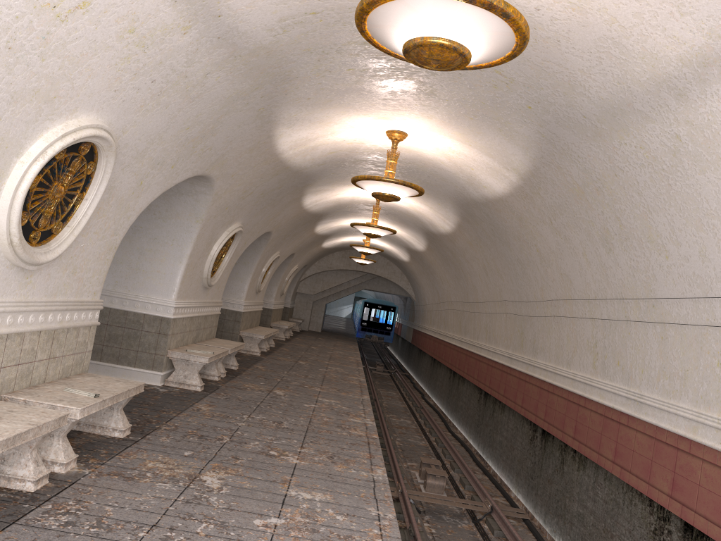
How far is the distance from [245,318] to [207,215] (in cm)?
710

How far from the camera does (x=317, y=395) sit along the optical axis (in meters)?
10.5

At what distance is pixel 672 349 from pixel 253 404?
5381 millimetres

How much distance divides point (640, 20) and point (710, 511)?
12.4 ft

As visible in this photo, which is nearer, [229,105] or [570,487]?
[229,105]

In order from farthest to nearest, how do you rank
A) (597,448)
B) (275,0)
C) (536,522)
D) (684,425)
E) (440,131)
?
(536,522) → (440,131) → (597,448) → (684,425) → (275,0)

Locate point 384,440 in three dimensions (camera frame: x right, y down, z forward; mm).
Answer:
(477, 3342, 12271)

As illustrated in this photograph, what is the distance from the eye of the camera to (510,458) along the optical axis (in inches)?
426

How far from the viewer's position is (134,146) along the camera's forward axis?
17.8 feet

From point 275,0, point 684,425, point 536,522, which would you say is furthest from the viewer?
point 536,522

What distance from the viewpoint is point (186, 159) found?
6.60 m

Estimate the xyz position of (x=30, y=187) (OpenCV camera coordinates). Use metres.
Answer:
(-2.29, -0.58, 4.33)

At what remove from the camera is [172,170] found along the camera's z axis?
6.52m

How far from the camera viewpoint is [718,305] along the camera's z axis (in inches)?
200

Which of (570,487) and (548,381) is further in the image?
(548,381)

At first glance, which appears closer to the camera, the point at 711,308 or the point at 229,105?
the point at 711,308

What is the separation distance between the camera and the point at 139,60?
4429 mm

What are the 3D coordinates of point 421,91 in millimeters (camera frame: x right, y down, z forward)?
(658, -1937, 6748)

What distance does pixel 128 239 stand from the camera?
892 cm

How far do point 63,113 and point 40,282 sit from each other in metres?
1.49

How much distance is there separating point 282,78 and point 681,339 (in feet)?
14.7

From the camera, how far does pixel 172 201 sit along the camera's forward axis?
850 centimetres

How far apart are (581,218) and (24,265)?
5612mm
